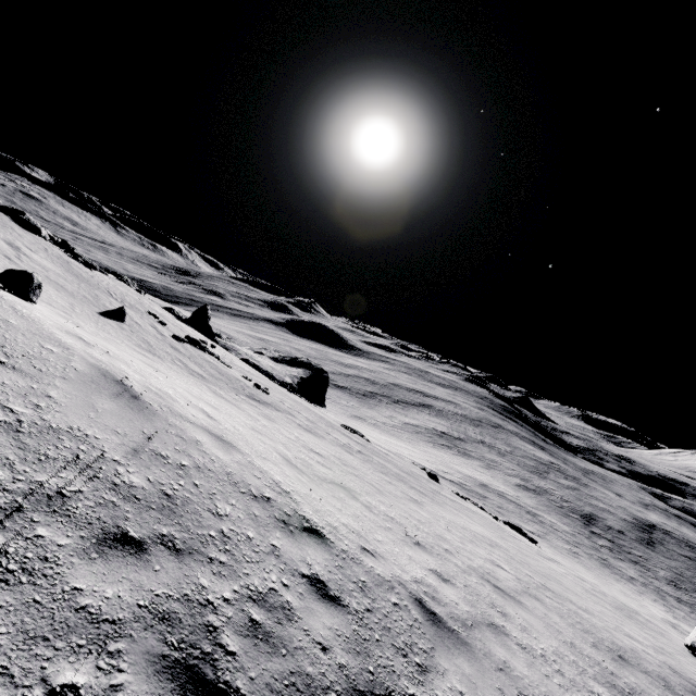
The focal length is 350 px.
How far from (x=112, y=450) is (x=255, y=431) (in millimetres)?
4945

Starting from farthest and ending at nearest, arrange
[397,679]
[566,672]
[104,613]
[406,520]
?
[406,520], [566,672], [397,679], [104,613]

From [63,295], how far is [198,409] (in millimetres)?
6776

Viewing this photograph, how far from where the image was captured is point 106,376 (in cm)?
510

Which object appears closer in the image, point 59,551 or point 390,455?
point 59,551

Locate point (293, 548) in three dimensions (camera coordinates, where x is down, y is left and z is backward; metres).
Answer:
(2.63, 0.72, -4.55)

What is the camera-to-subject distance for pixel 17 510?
2650mm

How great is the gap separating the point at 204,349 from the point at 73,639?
16.5 m

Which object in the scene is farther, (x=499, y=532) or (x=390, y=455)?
(x=390, y=455)

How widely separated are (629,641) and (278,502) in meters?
12.0

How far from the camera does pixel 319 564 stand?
4.63 m

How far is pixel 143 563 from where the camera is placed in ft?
9.71

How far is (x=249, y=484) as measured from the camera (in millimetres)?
5195

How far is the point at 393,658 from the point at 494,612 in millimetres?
4355

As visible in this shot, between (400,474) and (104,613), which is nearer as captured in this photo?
(104,613)

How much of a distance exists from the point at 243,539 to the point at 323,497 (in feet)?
11.7

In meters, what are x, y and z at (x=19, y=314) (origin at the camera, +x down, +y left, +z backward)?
(-0.47, 4.70, -4.97)

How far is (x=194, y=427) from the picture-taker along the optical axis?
565cm

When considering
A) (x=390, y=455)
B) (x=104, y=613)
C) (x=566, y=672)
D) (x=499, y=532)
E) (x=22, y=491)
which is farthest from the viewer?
(x=390, y=455)

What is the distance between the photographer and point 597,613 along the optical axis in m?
11.0

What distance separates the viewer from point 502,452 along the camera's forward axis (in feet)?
207

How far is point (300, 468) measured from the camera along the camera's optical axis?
27.9 feet

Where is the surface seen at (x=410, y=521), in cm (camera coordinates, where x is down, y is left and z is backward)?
(488, -176, -980)
